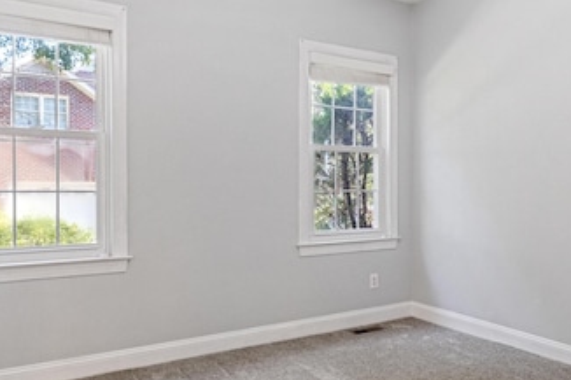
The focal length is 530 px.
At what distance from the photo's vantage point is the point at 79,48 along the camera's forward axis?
137 inches

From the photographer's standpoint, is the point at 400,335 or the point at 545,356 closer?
the point at 545,356

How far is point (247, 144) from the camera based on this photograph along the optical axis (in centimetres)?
385

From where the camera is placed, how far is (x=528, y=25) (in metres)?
3.35

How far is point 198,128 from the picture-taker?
3.70 meters

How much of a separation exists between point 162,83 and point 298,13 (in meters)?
1.16

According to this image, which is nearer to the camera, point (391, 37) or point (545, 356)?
point (545, 356)

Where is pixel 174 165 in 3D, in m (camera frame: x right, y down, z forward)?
(-0.68, -0.16, 3.63)

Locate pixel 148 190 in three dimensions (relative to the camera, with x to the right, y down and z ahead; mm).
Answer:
(-827, 1, 3564)

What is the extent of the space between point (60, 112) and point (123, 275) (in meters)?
1.04

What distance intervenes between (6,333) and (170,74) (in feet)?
5.76

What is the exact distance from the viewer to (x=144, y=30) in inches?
140

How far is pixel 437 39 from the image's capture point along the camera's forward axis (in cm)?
419

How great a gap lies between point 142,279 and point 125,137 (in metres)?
0.89

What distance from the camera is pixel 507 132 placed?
11.6 feet

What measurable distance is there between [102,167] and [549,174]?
2809mm

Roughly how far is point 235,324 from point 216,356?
25 cm

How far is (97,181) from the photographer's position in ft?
11.5

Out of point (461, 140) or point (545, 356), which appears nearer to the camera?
point (545, 356)

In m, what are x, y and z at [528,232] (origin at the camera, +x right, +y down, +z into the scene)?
(1.65, 0.29, 3.37)

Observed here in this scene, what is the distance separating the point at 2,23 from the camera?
323cm
